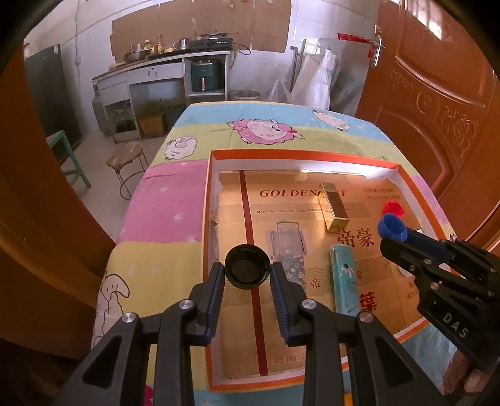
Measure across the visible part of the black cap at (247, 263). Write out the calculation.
Actual size ~ 3.0 cm
Opposite edges: (247, 244), (247, 289)
Size in pixels = 289 - 244 = 45 px
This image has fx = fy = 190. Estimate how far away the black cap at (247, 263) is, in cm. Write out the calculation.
Depth = focal length * actual size / size in pixels = 190 * 3.0 / 45 = 12.7 cm
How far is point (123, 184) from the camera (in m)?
1.126
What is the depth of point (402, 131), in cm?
52.7
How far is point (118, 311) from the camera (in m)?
0.123
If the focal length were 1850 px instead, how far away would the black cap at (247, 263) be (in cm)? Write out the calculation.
Depth = focal length * actual size / size in pixels = 1850 * 3.0 / 45 = 123.3 cm
